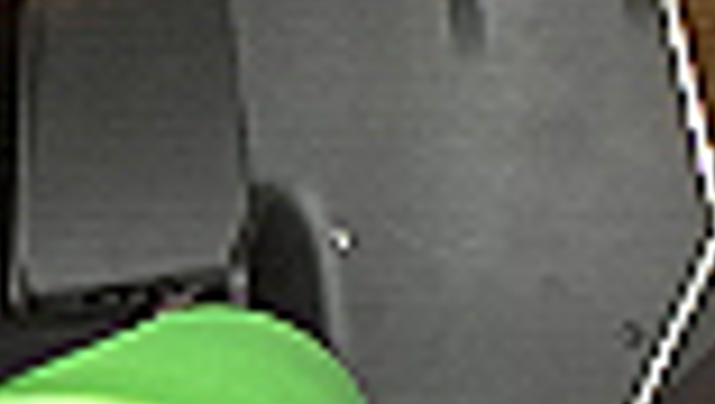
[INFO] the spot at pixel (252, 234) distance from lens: 459 mm
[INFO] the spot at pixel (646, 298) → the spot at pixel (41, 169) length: 397 mm
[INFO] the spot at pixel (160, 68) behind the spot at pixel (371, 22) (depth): 93 mm
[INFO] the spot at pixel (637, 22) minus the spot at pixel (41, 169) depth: -146 mm
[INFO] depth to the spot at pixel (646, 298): 402 mm
